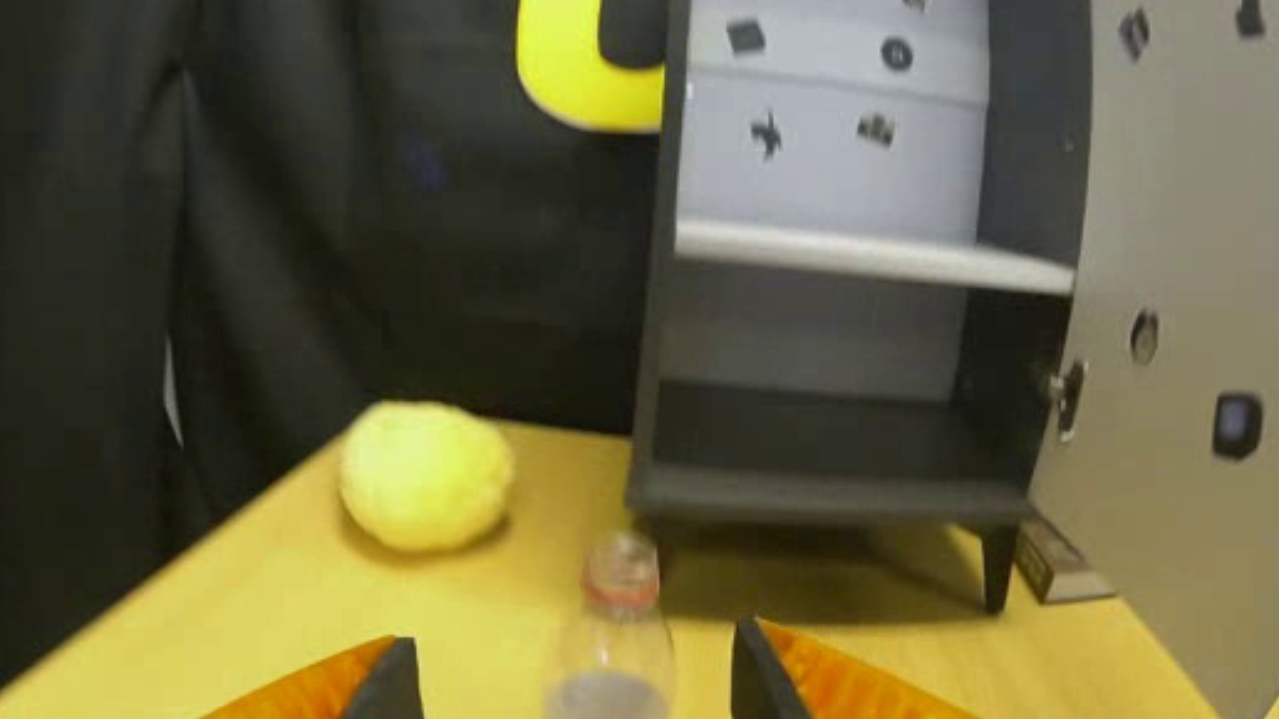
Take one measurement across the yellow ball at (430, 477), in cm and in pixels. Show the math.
True size ≈ 16.1 cm
Opposite edges: (335, 477), (516, 477)
Apparent size = 516 − 335 = 181 px
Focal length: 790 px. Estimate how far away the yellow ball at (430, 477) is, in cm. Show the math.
Depth = focal length × true size ÷ apparent size = 790 × 16.1 ÷ 181 = 70.3 cm
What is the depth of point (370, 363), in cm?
112.5
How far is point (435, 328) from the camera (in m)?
1.076
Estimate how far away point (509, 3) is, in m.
1.038
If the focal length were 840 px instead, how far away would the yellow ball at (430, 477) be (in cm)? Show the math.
Depth = focal length × true size ÷ apparent size = 840 × 16.1 ÷ 181 = 74.7 cm
